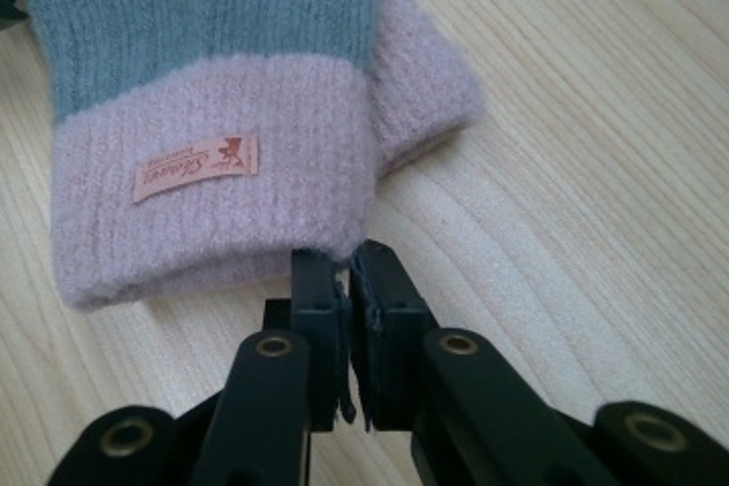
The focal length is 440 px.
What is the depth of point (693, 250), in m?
0.124
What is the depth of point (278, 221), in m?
0.098
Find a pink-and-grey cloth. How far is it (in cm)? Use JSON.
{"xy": [244, 106], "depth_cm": 11.2}
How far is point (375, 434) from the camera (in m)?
0.118
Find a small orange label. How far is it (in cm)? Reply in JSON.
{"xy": [219, 156], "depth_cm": 10.8}
